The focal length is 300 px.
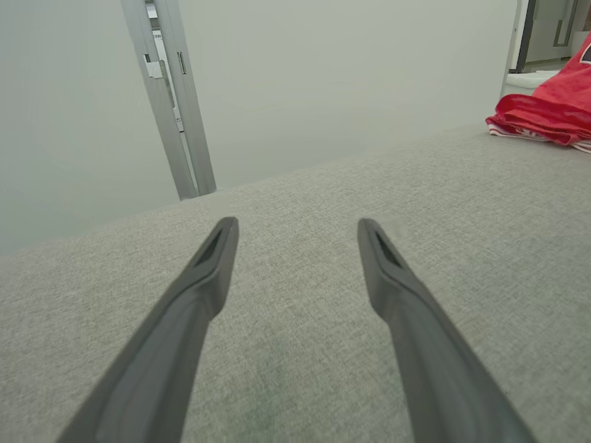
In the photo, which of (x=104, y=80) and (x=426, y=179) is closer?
(x=426, y=179)

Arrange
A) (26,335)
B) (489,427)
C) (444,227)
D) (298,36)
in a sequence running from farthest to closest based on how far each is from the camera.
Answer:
(298,36), (444,227), (26,335), (489,427)

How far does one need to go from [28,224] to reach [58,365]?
0.502 m

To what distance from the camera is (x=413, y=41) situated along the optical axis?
711 millimetres

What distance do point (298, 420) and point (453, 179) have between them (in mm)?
243

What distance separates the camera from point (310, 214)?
0.773 feet

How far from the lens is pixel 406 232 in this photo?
0.662ft

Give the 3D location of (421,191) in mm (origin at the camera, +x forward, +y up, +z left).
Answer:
(255, 26, -107)

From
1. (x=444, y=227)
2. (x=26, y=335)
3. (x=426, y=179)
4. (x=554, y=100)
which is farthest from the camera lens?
(x=554, y=100)

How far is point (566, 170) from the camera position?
27.7 cm

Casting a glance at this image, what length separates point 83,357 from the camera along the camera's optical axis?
0.441 ft

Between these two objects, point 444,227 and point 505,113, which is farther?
point 505,113

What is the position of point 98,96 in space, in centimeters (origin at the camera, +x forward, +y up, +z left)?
(46.3, 20.4, 31.9)

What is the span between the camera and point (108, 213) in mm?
544

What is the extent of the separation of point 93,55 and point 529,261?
59.1 centimetres

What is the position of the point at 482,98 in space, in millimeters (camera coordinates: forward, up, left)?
(925, 388, -588)

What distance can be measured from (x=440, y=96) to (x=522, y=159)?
624mm

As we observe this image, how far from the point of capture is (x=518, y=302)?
0.146m

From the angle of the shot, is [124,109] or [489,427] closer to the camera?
[489,427]

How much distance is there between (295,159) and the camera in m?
0.690

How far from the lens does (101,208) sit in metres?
0.535

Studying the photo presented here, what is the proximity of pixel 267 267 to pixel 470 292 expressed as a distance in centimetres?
10.9

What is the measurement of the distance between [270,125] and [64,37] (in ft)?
1.207
